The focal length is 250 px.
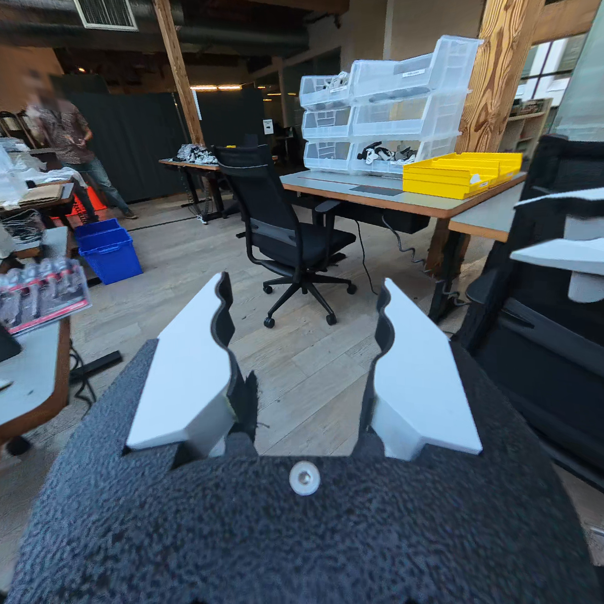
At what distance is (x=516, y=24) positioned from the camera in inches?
44.54

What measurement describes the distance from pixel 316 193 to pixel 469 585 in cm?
144.9

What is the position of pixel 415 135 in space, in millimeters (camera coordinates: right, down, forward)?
(527, -774, 1177)

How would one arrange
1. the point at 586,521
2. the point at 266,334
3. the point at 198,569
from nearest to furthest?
the point at 198,569, the point at 586,521, the point at 266,334

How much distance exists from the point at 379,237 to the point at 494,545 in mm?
2850

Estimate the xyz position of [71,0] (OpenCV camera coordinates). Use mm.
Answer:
(-3077, -4026, 3383)

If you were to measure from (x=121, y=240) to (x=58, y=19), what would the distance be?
371.0 centimetres

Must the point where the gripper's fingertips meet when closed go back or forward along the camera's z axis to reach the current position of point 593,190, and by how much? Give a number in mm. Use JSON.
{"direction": "forward", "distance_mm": 59}

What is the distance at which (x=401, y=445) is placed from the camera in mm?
66

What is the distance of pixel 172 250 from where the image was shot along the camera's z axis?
2.877 meters

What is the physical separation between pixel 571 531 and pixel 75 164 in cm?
523.2

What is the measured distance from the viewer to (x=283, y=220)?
124.4 centimetres

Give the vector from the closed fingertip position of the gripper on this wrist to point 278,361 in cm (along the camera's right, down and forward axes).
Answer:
(-12.6, 34.1, 122.4)

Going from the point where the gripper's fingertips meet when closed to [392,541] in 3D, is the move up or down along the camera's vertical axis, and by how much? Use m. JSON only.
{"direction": "down", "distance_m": 0.055}

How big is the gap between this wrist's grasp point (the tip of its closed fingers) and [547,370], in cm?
71.6

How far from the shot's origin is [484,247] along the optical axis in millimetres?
2232

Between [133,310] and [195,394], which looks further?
[133,310]

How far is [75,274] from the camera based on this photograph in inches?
26.51

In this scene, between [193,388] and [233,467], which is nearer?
[233,467]

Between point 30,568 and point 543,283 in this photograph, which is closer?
point 30,568

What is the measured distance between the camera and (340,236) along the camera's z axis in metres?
1.509

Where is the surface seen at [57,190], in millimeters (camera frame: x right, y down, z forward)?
(-2008, -916, 2081)

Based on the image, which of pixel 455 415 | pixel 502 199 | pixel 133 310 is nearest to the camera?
pixel 455 415

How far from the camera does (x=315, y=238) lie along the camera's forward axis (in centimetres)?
151.8

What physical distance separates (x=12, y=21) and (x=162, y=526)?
6.347m

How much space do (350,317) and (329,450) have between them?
32.70 inches

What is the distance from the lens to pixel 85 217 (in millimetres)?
4141
